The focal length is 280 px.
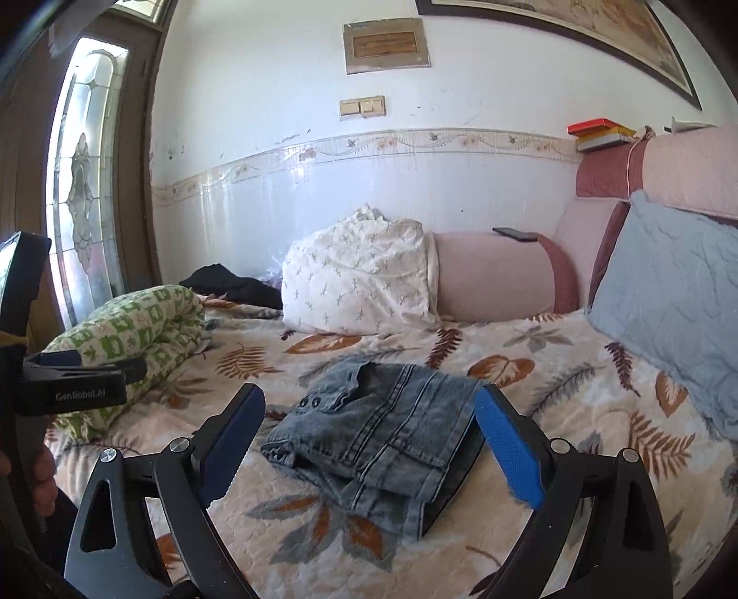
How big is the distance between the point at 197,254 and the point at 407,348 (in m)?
1.12

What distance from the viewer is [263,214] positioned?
1.05 metres

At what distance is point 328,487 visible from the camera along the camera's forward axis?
0.22 meters

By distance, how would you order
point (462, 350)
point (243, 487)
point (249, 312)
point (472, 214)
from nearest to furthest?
point (243, 487)
point (462, 350)
point (249, 312)
point (472, 214)

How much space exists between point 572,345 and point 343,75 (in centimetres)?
117.9

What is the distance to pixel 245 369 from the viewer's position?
0.52m

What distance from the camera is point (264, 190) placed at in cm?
102.6

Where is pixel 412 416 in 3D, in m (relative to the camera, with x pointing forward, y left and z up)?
(0.299, -0.052, -0.124)

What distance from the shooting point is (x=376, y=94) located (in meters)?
0.85

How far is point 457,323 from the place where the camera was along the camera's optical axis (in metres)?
0.69

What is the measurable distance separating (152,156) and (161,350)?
1195 millimetres

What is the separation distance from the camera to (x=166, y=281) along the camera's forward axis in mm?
1174

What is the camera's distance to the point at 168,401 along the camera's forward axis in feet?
1.26

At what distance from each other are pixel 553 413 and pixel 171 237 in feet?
5.27

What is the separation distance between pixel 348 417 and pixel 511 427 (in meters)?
0.21

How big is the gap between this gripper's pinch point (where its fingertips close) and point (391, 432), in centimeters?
17.5

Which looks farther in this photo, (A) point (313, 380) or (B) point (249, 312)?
(B) point (249, 312)

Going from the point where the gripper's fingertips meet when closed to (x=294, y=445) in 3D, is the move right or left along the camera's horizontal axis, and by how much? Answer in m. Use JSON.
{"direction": "left", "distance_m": 0.068}

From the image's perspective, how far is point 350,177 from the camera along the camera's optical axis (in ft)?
3.15

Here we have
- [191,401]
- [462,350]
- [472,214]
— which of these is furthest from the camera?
[472,214]

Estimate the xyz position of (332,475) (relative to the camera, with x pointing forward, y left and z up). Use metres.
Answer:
(0.226, 0.031, -0.156)

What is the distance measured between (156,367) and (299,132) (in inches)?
37.76

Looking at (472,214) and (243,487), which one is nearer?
(243,487)

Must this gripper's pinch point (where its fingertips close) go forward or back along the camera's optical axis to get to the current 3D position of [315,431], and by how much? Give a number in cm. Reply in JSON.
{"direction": "forward", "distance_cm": 12.0}

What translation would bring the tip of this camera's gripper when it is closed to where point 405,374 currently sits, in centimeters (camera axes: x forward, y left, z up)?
(21.8, -4.8, -5.0)

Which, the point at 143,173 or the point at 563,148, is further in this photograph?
the point at 143,173

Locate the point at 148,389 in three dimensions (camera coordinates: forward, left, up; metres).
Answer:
(0.410, 0.419, -0.160)
